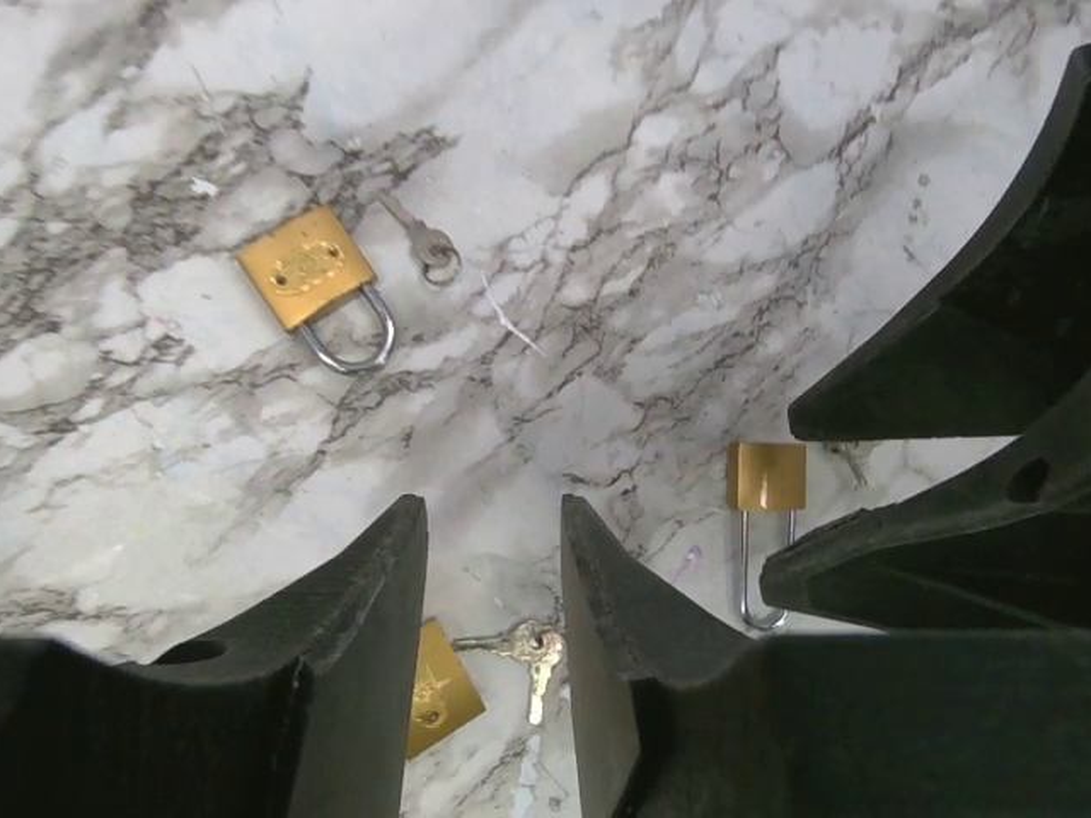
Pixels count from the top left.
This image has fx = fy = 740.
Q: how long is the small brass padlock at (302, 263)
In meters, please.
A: 0.057 meters.
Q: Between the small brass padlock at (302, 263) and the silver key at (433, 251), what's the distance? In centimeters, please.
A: 4.8 centimeters.
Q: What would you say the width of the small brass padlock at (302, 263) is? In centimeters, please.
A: 3.5 centimeters.
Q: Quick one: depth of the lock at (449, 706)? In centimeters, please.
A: 24.8 centimeters.
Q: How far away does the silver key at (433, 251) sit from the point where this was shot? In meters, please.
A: 0.271 meters.
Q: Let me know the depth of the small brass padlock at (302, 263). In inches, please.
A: 9.9 inches.
